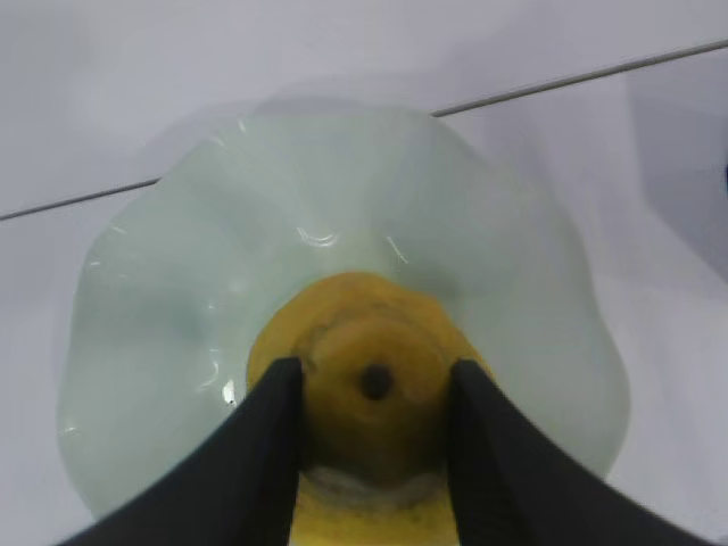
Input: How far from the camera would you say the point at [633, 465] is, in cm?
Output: About 26.6 cm
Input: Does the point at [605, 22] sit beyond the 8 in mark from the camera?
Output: Yes
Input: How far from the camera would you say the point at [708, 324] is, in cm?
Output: About 27.6 cm
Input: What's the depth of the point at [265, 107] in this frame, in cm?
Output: About 29.8 cm
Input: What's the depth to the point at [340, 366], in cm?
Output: About 10.5 cm
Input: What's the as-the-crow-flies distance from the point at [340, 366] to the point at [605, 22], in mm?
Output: About 279 mm
